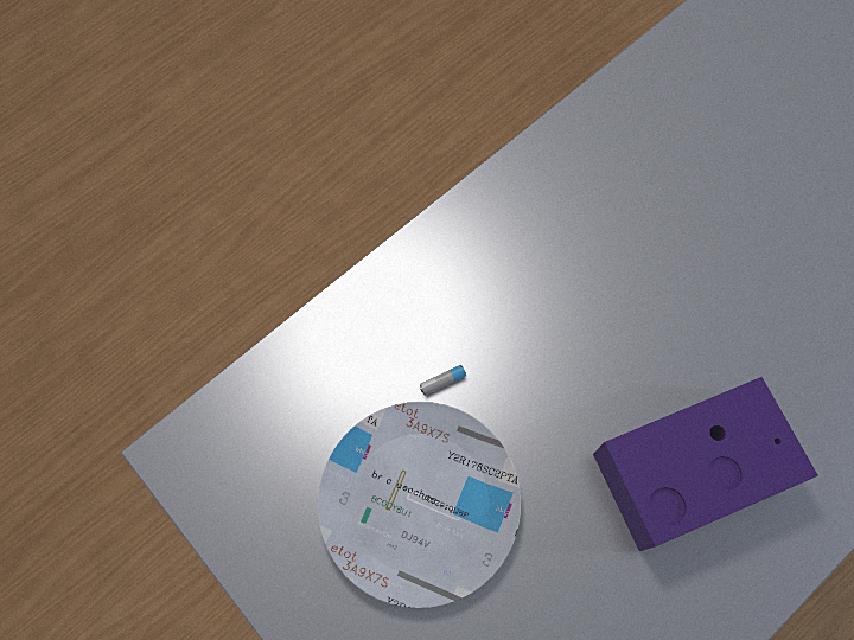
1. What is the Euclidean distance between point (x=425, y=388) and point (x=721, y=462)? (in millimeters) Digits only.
301
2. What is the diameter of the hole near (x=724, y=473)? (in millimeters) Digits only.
32
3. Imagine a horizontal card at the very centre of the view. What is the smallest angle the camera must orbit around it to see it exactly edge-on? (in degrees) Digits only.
70
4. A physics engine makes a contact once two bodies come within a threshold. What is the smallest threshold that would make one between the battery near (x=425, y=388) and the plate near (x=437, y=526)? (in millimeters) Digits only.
14
